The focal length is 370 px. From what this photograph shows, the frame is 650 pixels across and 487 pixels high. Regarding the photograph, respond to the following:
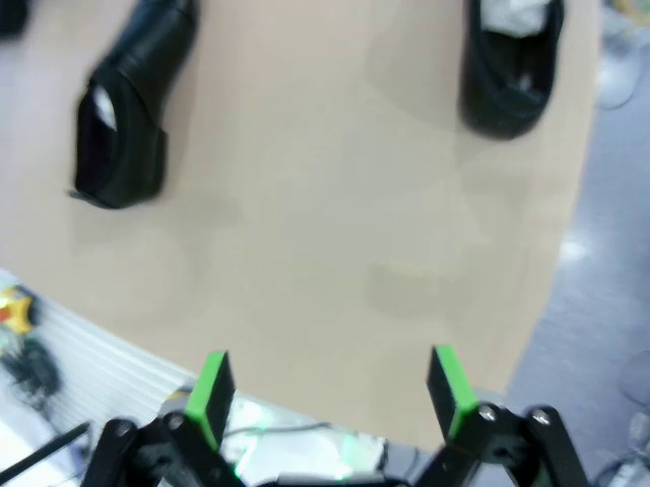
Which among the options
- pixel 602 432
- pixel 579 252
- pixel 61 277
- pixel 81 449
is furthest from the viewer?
pixel 602 432

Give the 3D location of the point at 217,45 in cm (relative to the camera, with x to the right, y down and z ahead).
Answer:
(-10.6, -20.3, 31.2)

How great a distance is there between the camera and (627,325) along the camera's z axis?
1074 mm

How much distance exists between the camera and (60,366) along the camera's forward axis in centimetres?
63.9

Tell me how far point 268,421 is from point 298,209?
1.176 feet

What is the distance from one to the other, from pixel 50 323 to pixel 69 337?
0.225 feet

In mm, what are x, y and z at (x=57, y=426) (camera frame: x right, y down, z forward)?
(-694, 454, 693)

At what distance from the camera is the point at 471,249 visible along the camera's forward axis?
0.303m

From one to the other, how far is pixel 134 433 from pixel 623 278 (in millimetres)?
1515

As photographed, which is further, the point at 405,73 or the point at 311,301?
the point at 311,301

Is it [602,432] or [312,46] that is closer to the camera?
[312,46]

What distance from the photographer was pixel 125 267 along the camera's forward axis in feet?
1.249

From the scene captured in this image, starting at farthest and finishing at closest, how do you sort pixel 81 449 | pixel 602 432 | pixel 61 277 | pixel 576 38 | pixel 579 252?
pixel 602 432 > pixel 579 252 > pixel 81 449 > pixel 61 277 > pixel 576 38

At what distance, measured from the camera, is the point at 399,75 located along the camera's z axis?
0.942ft

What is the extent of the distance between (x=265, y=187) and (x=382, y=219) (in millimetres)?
109

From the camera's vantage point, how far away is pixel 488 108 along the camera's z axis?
8.47 inches

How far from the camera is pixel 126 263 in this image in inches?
14.93

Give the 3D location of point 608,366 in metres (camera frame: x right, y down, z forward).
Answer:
(1.143, 0.465, 1.117)

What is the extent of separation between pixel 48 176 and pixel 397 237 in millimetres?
448

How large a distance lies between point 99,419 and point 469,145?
2.775 ft

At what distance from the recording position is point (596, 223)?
1.045 m

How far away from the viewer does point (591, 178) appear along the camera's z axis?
1.020 m

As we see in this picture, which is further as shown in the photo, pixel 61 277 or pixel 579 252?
pixel 579 252
